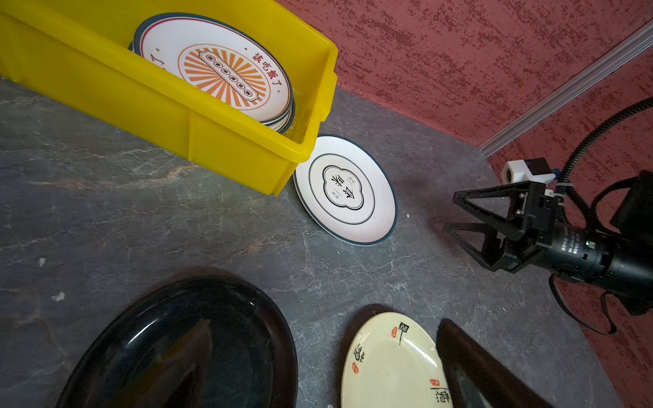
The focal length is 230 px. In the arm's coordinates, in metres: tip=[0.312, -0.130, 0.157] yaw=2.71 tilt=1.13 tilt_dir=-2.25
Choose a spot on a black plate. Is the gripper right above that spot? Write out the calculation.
Black plate: pixel (252, 363)
Spot straight below the gripper: (245, 355)
Gap right in the picture ≈ 0.007 m
Gap up in the picture ≈ -0.005 m
Picture right, in the arm's axes = (cos(yaw), sin(yaw)) = (cos(2.71), sin(2.71)) = (-0.908, 0.418)
Picture up, in the arm's axes = (-sin(yaw), cos(yaw)) = (-0.418, -0.908)
Move = gap right × picture right + gap up × picture up = 0.007 × (-0.908, 0.418) + (-0.005) × (-0.418, -0.908) = (-0.004, 0.007) m
Goal = tip + move = (0.312, -0.130) + (-0.004, 0.007) = (0.308, -0.123) m
Distance to move = √((-0.004)² + 0.007²) = 0.008 m
Lined up (within 0.02 m)? 0.008 < 0.02, so yes
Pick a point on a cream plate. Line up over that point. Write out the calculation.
Cream plate: pixel (393, 373)
Spot straight below the gripper: (245, 355)
Gap right in the picture ≈ 0.164 m
Gap up in the picture ≈ -0.012 m
Picture right, in the arm's axes = (cos(yaw), sin(yaw)) = (cos(2.71), sin(2.71)) = (-0.908, 0.418)
Picture up, in the arm's axes = (-sin(yaw), cos(yaw)) = (-0.418, -0.908)
Move = gap right × picture right + gap up × picture up = 0.164 × (-0.908, 0.418) + (-0.012) × (-0.418, -0.908) = (-0.144, 0.079) m
Goal = tip + move = (0.312, -0.130) + (-0.144, 0.079) = (0.168, -0.051) m
Distance to move = √((-0.144)² + 0.079²) = 0.164 m
Lined up already (within 0.02 m)? 0.164 ≥ 0.02, so no
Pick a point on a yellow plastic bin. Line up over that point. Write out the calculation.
Yellow plastic bin: pixel (64, 40)
Spot straight below the gripper: (245, 355)
Gap right in the picture ≈ -0.177 m
Gap up in the picture ≈ 0.172 m
Picture right, in the arm's axes = (cos(yaw), sin(yaw)) = (cos(2.71), sin(2.71)) = (-0.908, 0.418)
Picture up, in the arm's axes = (-sin(yaw), cos(yaw)) = (-0.418, -0.908)
Move = gap right × picture right + gap up × picture up = -0.177 × (-0.908, 0.418) + 0.172 × (-0.418, -0.908) = (0.089, -0.230) m
Goal = tip + move = (0.312, -0.130) + (0.089, -0.230) = (0.401, -0.360) m
Distance to move = √(0.089² + (-0.230)²) = 0.247 m
Lined up already (within 0.02 m)? 0.247 ≥ 0.02, so no
